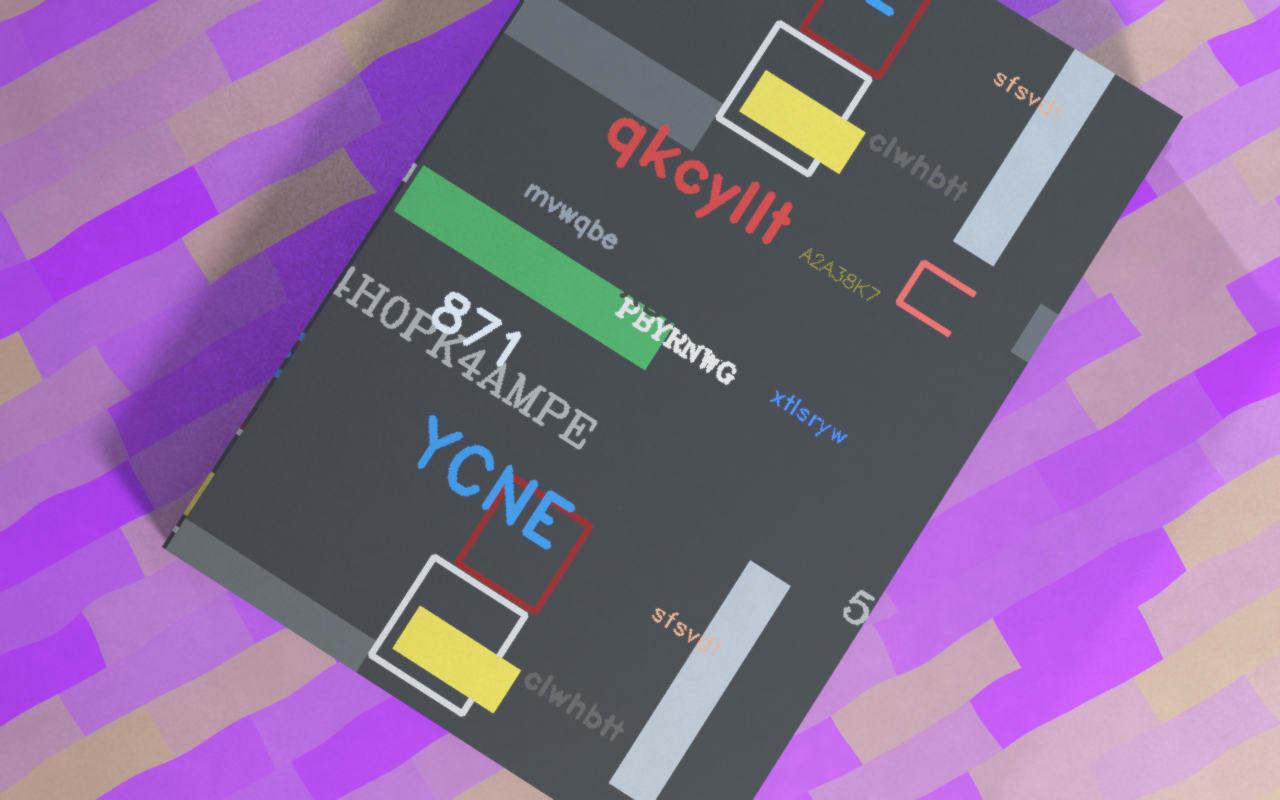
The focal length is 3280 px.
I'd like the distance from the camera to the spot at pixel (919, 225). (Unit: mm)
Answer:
633 millimetres
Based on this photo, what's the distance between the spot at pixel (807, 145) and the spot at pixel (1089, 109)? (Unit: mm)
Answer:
55 millimetres
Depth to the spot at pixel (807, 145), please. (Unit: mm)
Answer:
634 millimetres
